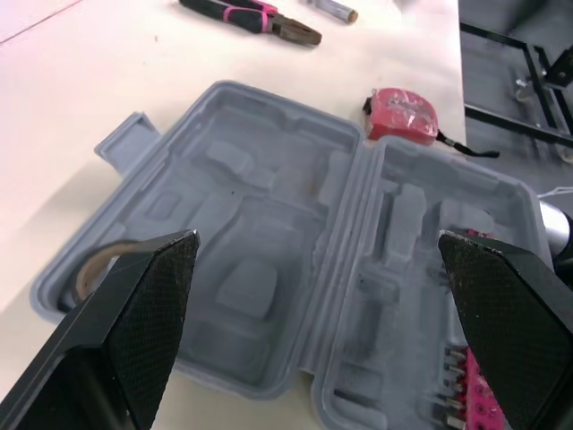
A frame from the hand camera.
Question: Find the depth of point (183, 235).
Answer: About 3.6 inches from the camera.

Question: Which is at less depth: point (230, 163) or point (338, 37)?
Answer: Looks like point (230, 163).

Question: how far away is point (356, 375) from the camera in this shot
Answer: Depth: 6.2 inches.

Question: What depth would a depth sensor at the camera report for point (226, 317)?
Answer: I'd estimate 6.5 inches.

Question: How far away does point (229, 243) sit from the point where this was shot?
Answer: Maybe 7.5 inches.

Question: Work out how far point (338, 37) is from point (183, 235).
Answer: About 14.5 inches.

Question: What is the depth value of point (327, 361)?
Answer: Roughly 5.9 inches.

